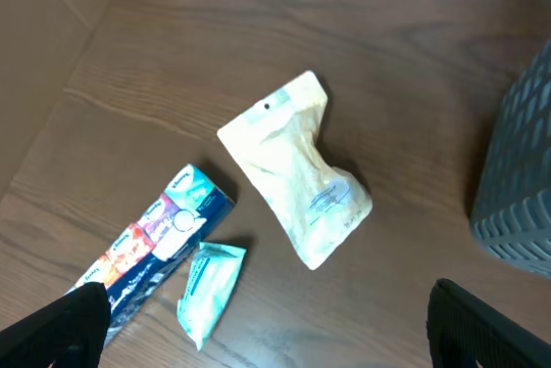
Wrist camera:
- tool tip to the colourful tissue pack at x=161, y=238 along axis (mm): 267
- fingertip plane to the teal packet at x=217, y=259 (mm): 249
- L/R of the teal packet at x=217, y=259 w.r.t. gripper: left
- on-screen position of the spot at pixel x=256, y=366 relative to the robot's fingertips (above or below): below
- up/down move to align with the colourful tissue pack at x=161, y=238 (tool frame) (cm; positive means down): 17
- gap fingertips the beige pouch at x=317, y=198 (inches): 12
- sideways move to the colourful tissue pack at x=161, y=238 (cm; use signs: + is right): -10
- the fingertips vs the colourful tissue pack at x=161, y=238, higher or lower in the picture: lower
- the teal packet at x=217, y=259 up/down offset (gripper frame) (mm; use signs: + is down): 185
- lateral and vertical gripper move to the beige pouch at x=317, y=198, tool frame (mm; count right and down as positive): (88, 119)
